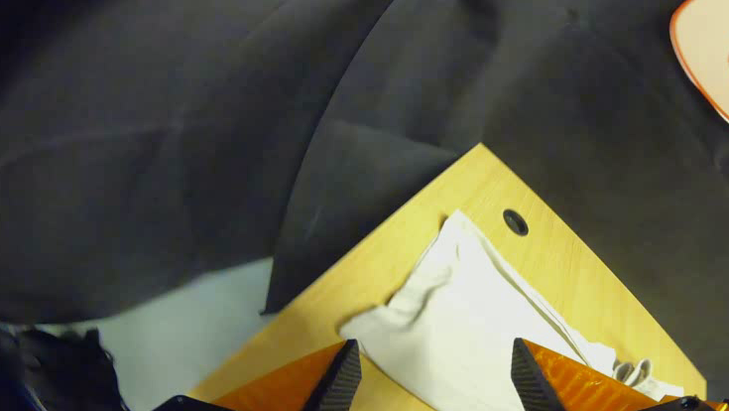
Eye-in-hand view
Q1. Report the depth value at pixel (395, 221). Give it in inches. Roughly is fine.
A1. 15 inches from the camera.

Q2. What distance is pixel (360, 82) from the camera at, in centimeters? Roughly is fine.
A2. Depth: 43 centimeters.

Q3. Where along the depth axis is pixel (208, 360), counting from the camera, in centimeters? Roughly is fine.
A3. I'd estimate 55 centimeters.

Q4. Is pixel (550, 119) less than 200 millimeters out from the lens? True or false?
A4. false

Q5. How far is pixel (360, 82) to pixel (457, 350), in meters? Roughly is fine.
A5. I'd say 0.41 meters.

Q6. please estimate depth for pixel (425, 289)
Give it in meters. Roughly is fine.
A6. It's 0.31 meters away.

